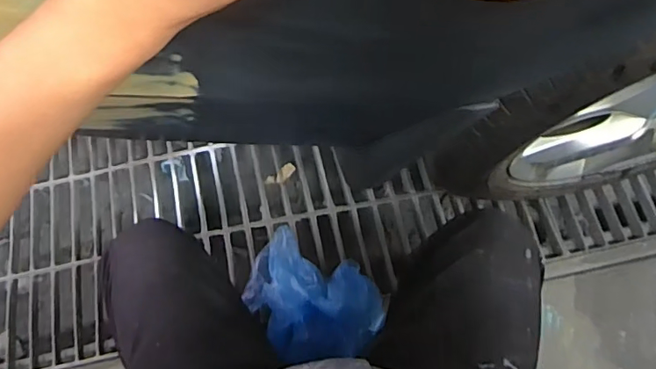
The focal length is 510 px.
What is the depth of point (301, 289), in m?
0.80
